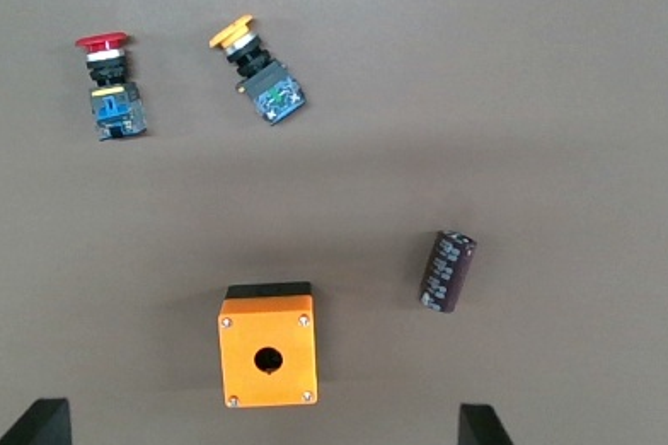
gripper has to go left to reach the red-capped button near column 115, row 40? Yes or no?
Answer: Yes
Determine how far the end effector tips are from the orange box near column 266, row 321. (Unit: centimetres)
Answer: 34.2
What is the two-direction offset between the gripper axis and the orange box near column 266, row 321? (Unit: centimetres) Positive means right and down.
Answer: (-2.2, 8.6)
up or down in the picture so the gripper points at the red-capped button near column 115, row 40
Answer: up
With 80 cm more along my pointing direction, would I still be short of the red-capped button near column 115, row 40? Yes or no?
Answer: No
